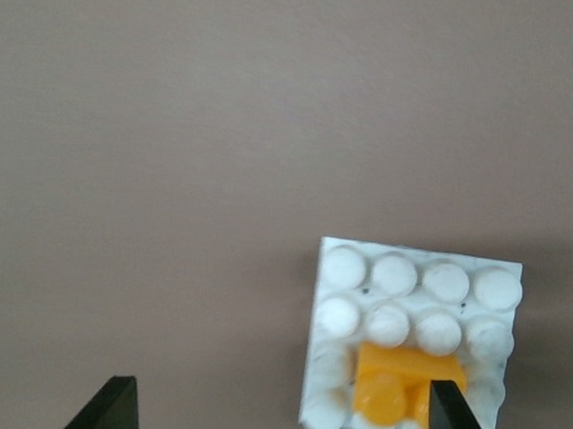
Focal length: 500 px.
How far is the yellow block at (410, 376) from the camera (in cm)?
28.6
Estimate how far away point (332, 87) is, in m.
0.319
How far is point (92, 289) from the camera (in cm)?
34.9
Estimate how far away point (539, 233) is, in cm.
31.2
